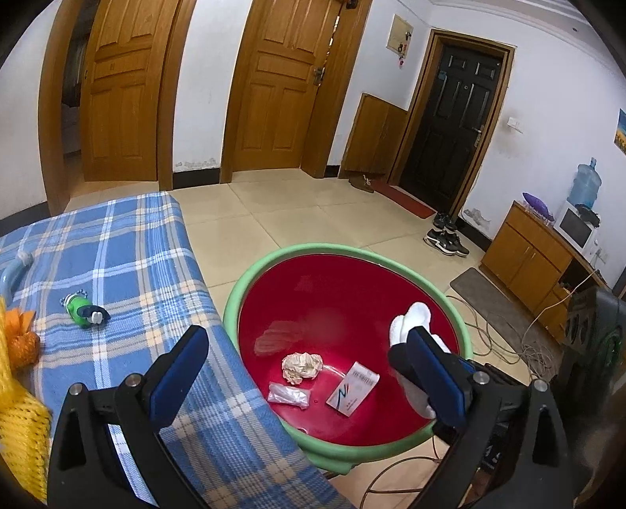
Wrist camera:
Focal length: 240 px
Estimate how far from the lens the tiled floor at x=312, y=218 is. (in centimetres) -> about 153 centimeters
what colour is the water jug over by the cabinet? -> The water jug is blue.
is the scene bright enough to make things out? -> Yes, bright and evenly lit.
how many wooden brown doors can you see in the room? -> There are two brown wooden doors.
Tell me by how much the black door at x=450, y=127 is farther from the camera than the small white carton at x=353, y=388. (in centimetres) -> about 164 centimeters
